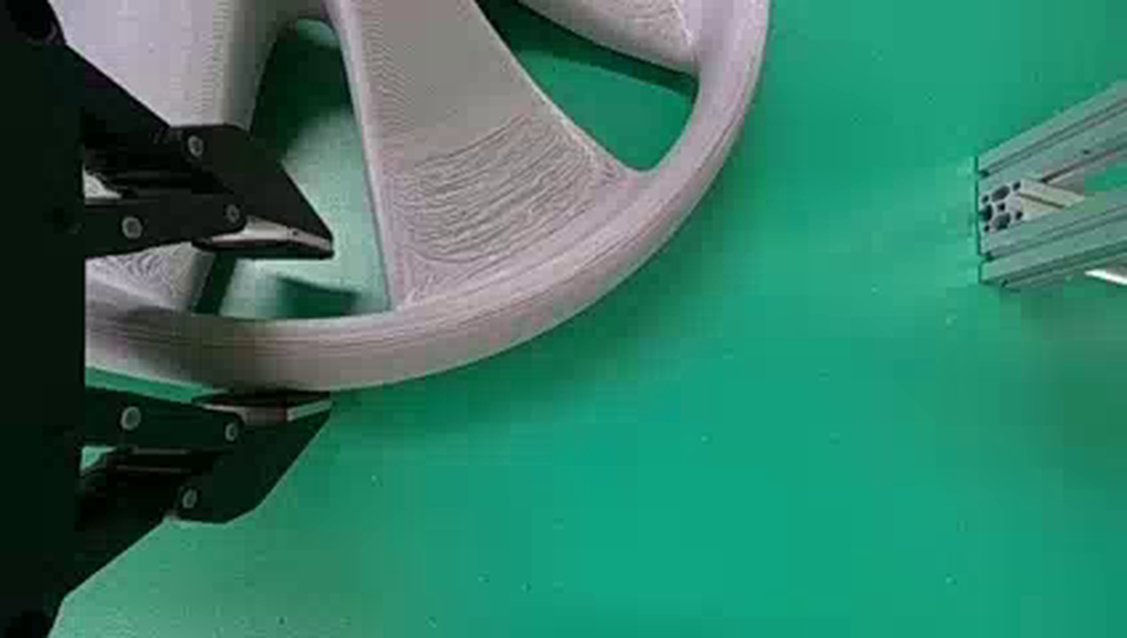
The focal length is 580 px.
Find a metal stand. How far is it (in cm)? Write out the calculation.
Pixel: (1053, 229)
Opposite edges: (1052, 120), (1052, 283)
Size in pixels = 283 - 120 = 163 px
Physical size: about 6.5 cm
Distance from the camera = focal length * physical size / size in pixels = 580 * 6.5 / 163 = 23.1 cm
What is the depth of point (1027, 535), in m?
0.225
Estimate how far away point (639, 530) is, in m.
0.192
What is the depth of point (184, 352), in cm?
12.9
